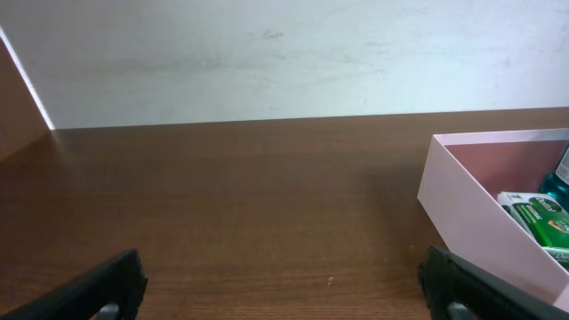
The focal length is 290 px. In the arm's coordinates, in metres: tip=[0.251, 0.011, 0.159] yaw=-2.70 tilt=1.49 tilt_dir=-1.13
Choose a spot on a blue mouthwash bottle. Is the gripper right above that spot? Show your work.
Blue mouthwash bottle: at (556, 182)
Spot straight below the gripper: below the picture
Offset right in the picture ≈ 0.314 m
Offset up in the picture ≈ 0.212 m
Picture right, in the arm's axes = (cos(yaw), sin(yaw)) = (cos(-2.70), sin(-2.70)) = (-0.904, -0.427)
Picture up, in the arm's axes = (-sin(yaw), cos(yaw)) = (0.427, -0.904)
Move = offset right × picture right + offset up × picture up = 0.314 × (-0.904, -0.427) + 0.212 × (0.427, -0.904) = (-0.193, -0.326) m
Target = tip + move = (0.251, 0.011) + (-0.193, -0.326) = (0.058, -0.315) m
Distance to move = √((-0.193)² + (-0.326)²) = 0.379 m
Lined up (within 0.02 m)? 0.379 ≥ 0.02, so no
